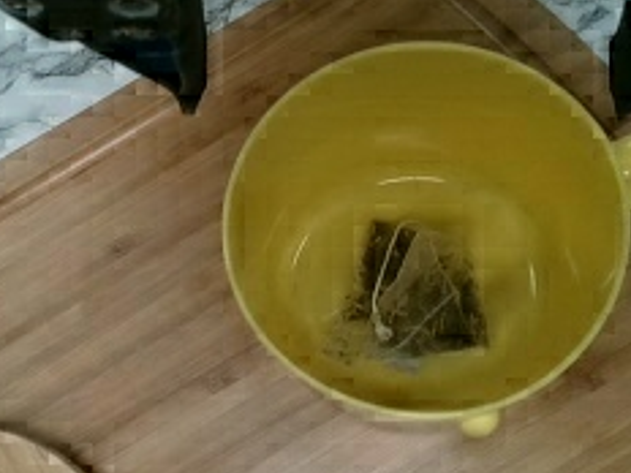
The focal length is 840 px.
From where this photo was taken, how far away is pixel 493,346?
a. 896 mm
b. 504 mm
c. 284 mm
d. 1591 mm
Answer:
c. 284 mm
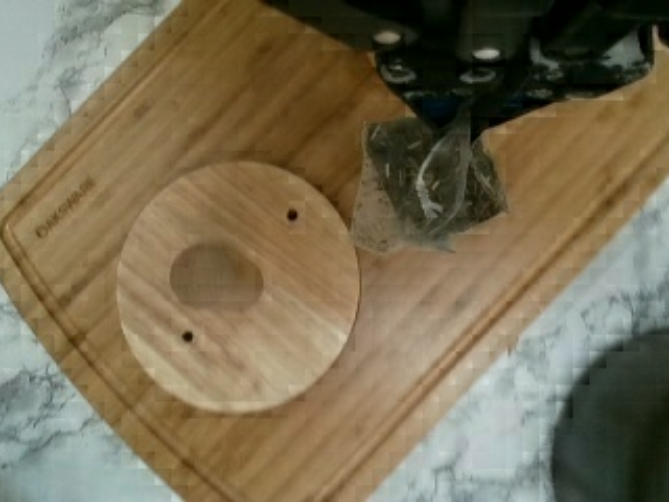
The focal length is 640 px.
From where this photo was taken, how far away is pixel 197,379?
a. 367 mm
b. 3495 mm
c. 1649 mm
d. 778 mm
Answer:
a. 367 mm
